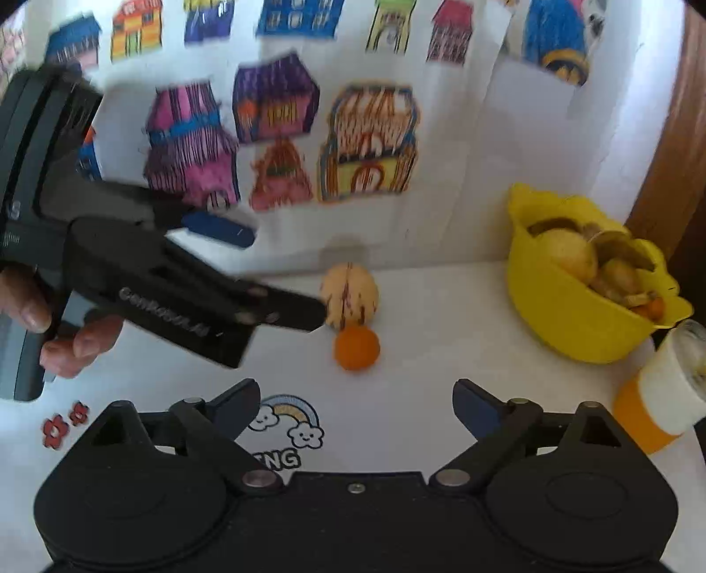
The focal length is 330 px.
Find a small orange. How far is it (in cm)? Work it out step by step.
Pixel: (356, 347)
Endpoints: (334, 347), (380, 347)
Size in pixels = 380 − 334 = 46 px
Real size ≈ 3.4 cm
Distance = focal length × real size ÷ size in pixels = 330 × 3.4 ÷ 46 = 24.4 cm
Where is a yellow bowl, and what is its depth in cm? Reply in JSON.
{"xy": [579, 323], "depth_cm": 22.1}
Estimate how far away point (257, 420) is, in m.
0.208
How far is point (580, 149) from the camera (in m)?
0.289
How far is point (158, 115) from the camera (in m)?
0.172
